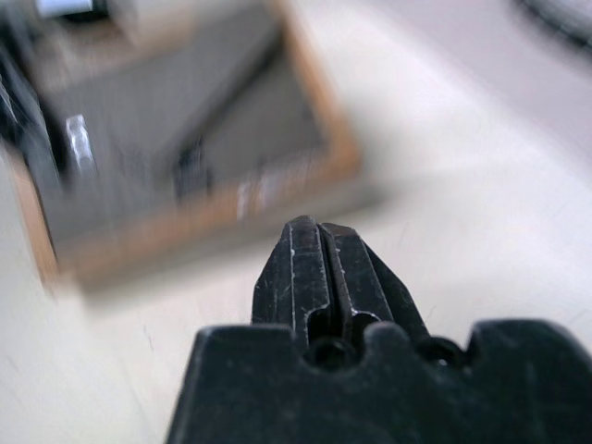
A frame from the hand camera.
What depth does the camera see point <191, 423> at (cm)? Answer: 4.6 centimetres
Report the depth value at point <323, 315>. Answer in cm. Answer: 6.5 centimetres
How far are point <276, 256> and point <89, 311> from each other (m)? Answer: 0.168 metres
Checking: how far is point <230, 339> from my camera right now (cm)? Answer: 5.6 centimetres
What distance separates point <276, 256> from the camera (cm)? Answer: 8.0 centimetres
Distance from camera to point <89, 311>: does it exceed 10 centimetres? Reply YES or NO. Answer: YES
